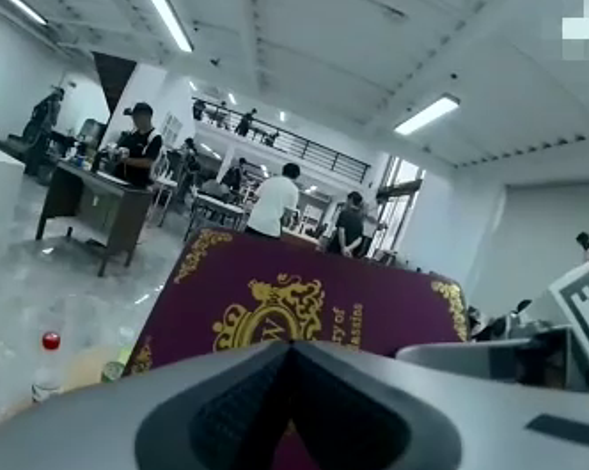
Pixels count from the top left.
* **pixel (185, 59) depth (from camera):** 12.3 feet
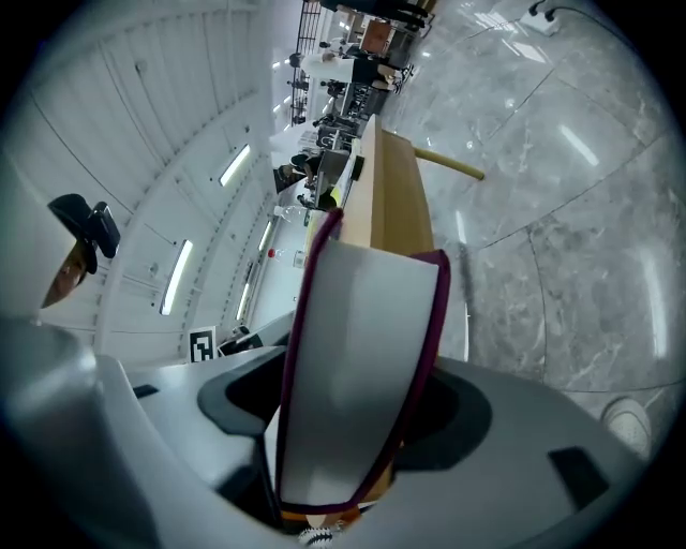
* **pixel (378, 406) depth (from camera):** 0.2 feet
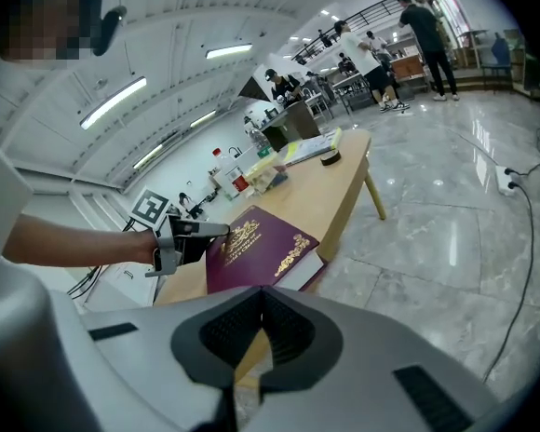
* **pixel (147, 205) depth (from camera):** 0.6 feet
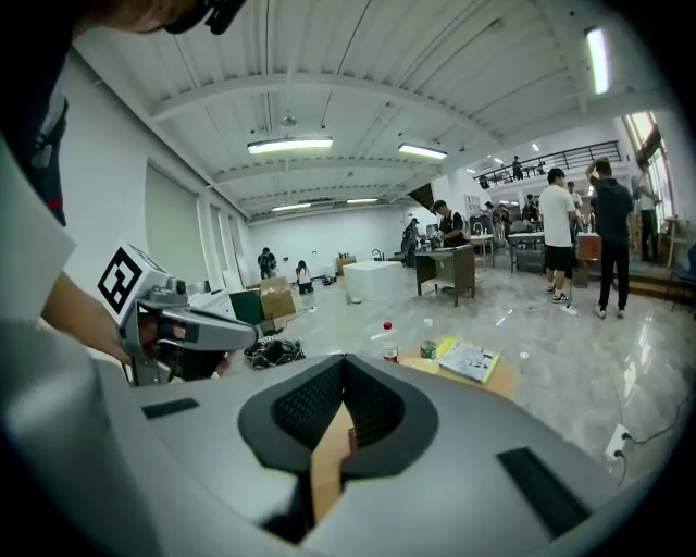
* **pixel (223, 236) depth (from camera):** 10.7 feet
